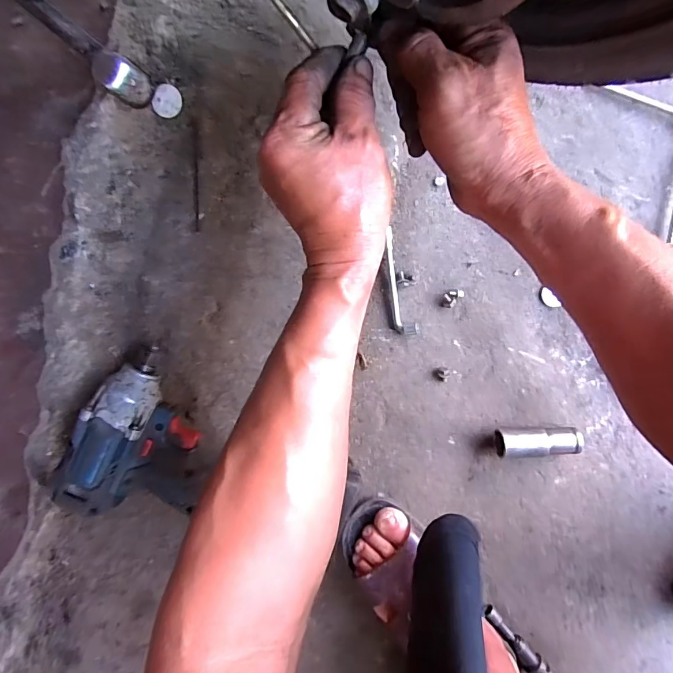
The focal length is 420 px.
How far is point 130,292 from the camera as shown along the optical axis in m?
0.401

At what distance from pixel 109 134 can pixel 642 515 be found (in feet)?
2.097

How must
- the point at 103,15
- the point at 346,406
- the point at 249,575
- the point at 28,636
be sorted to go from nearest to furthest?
the point at 249,575 < the point at 346,406 < the point at 103,15 < the point at 28,636

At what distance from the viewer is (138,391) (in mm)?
360

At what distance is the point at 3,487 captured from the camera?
40.4 centimetres

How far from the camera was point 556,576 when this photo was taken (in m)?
0.452

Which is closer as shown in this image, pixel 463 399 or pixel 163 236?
pixel 163 236

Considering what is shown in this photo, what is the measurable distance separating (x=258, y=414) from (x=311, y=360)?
42 millimetres

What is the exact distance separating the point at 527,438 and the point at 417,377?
0.121m

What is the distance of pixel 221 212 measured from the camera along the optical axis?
0.392 meters

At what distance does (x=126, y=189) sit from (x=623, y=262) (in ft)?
1.303

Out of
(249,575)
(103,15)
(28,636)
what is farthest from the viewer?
(28,636)

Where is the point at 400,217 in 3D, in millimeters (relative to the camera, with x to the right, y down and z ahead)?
(64, -118, 420)

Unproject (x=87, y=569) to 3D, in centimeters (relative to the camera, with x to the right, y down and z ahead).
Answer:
(-25.3, 23.7, 43.0)

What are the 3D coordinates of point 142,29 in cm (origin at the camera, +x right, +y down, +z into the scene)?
(-16.8, -26.5, 36.5)

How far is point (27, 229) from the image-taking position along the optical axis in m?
0.377

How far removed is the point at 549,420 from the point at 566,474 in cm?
6.2

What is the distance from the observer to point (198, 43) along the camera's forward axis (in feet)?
1.208

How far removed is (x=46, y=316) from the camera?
388mm

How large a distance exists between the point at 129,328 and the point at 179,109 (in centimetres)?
20.6

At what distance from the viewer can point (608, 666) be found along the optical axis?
1.500ft

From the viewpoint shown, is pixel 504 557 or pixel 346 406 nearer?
pixel 346 406
